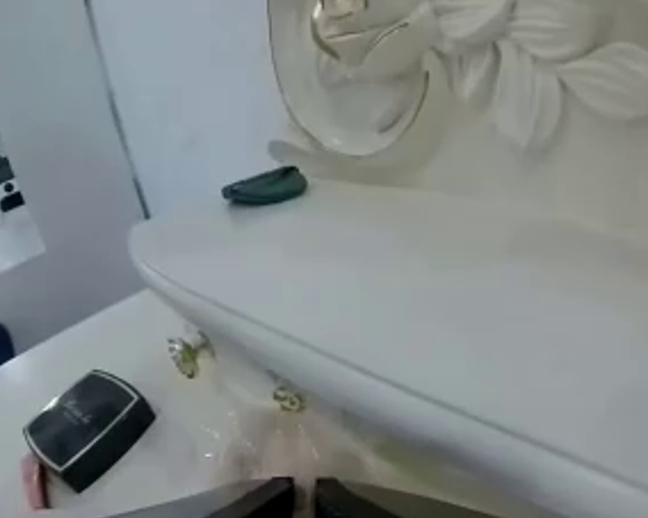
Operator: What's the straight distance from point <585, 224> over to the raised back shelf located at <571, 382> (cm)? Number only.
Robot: 9.5
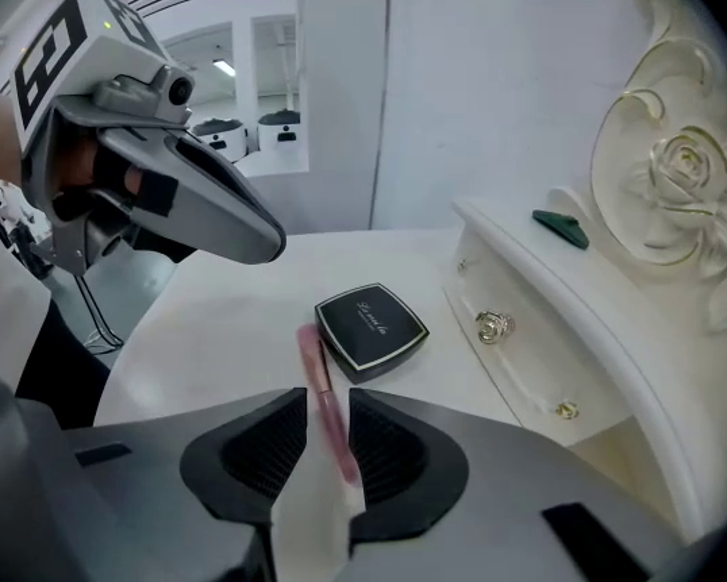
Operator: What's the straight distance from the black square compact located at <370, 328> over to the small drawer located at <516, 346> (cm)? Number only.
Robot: 9.7
